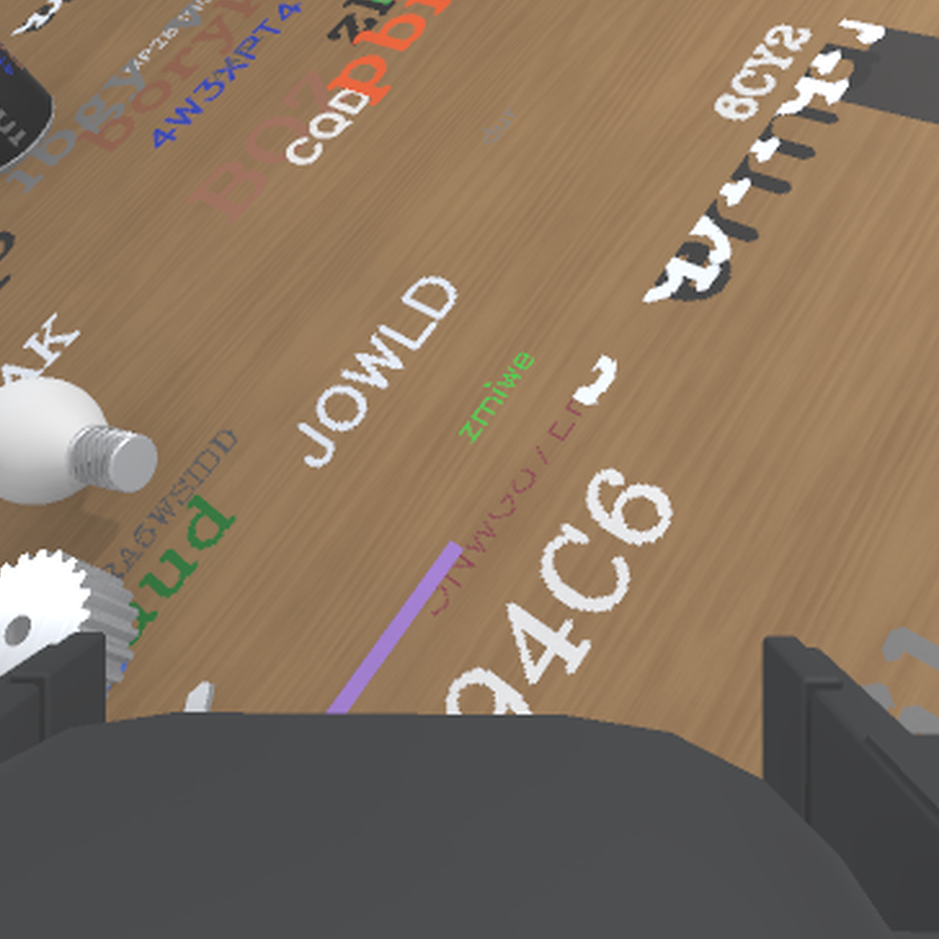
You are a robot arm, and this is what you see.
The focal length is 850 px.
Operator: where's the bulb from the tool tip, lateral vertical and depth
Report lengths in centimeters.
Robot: It's 11.1 cm left, 3.2 cm up and 9.3 cm forward.
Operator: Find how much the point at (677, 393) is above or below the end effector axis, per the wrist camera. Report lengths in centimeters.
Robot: Nudge it 4.7 cm up.
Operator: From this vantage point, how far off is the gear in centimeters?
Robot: It's 21.6 cm away.
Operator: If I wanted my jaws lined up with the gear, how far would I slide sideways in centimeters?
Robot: 10.6 cm left to line up with the gear.
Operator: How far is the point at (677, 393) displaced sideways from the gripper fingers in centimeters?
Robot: 5.7 cm right, approximately.
